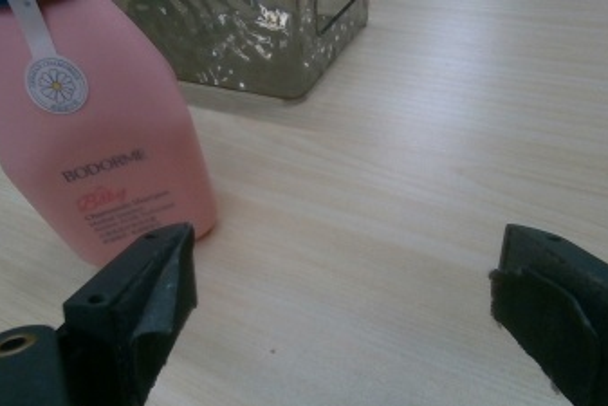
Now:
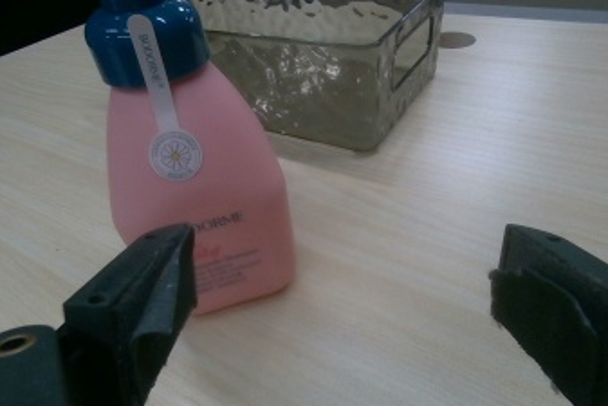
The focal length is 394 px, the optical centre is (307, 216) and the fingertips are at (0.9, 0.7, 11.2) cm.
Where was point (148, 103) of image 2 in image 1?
[16, 25]
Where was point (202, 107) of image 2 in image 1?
[82, 30]
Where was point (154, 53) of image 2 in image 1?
out of view
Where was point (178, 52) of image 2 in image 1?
out of view
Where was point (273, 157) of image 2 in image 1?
[174, 92]
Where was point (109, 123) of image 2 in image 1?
out of view
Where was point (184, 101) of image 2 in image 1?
[59, 23]
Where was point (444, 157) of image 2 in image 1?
[375, 103]
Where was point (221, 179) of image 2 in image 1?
[113, 112]
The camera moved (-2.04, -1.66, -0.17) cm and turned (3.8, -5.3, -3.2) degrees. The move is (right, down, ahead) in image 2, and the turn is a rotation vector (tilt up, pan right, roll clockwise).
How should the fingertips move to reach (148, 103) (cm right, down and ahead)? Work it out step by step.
In image 1: (16, 25)
Lens distortion: small
With the camera's turn undone = (16, 25) rotated by (-3.8, 5.3, 3.2) degrees = (85, 53)
Shift in x = 85 - 148 = -63 px
Pixels from centre = 85 - 307 = -222 px
Depth = (focal length × move right - pixels from centre × move ahead) / shift = (394 × (-2.04) - (-222) × (-0.17)) / (-63) = (-803.76 - 37.74) / (-63) = -841.5 / (-63) = 13.4 cm
Right of the camera = (x - centre x) × depth / focal length = (148 - 307) × 13.4 / 394 = -5.4 cm
Down from the camera = (y - centre y) × depth / focal length = (103 - 216) × 13.4 / 394 = -3.8 cm
From the fingertips = (right, down, depth) - fingertips = (-5.4, -3.8, 13.4) - (0.9, 0.7, 11.2) = (-6.3, -4.5, 2.2) cm
Between the fingers? no
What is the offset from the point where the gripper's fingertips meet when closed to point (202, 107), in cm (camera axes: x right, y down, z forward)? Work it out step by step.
In image 1: (82, 30)
Lens distortion: small
With the camera's turn undone = (82, 30) rotated by (-3.8, 5.3, 3.2) degrees = (143, 58)
Shift in x = 143 - 202 = -59 px
Pixels from centre = 143 - 307 = -164 px
Depth = (focal length × move right - pixels from centre × move ahead) / shift = (394 × (-2.04) - (-164) × (-0.17)) / (-59) = (-803.76 - 27.88) / (-59) = -831.64 / (-59) = 14.1 cm
Right of the camera = (x - centre x) × depth / focal length = (202 - 307) × 14.1 / 394 = -3.8 cm
Down from the camera = (y - centre y) × depth / focal length = (107 - 216) × 14.1 / 394 = -3.9 cm
From the fingertips = (right, down, depth) - fingertips = (-3.8, -3.9, 14.1) - (0.9, 0.7, 11.2) = (-4.7, -4.6, 2.9) cm
Between the fingers? no
